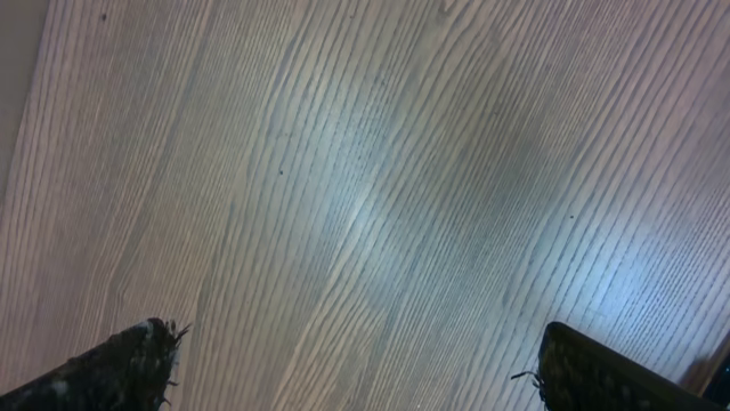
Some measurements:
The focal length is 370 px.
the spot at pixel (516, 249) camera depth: 349 millimeters
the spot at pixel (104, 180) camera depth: 397 millimeters
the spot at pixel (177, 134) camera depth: 379 millimeters
